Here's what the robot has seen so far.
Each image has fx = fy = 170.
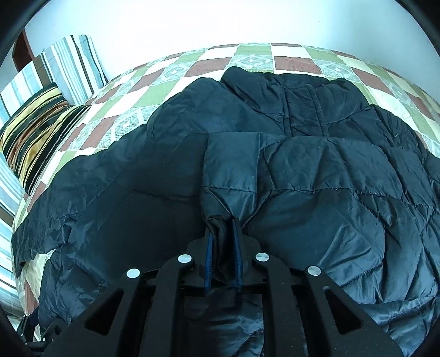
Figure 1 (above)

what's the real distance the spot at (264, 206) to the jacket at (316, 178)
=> 4.5 cm.
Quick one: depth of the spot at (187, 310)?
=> 8.3 cm.
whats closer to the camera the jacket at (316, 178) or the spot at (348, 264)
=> The spot at (348, 264).
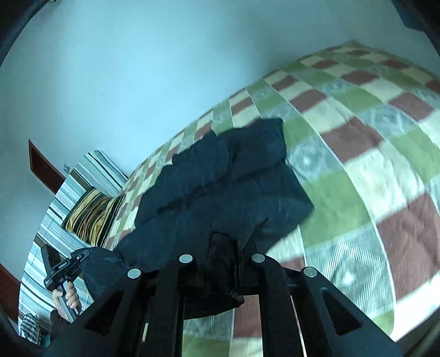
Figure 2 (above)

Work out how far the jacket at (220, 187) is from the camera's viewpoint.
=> 34.8 cm.
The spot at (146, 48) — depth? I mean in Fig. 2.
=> 61.5 cm.
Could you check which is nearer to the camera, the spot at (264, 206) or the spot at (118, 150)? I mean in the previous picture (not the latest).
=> The spot at (264, 206).
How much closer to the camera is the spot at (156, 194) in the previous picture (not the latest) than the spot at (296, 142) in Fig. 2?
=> 18.7 cm.
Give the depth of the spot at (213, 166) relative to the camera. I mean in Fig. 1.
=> 12.3 cm.
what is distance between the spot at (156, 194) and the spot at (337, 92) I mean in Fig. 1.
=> 23.0 cm.
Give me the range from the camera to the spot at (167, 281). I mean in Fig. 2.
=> 6.2 cm.
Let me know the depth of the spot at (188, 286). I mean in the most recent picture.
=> 6.7 cm.
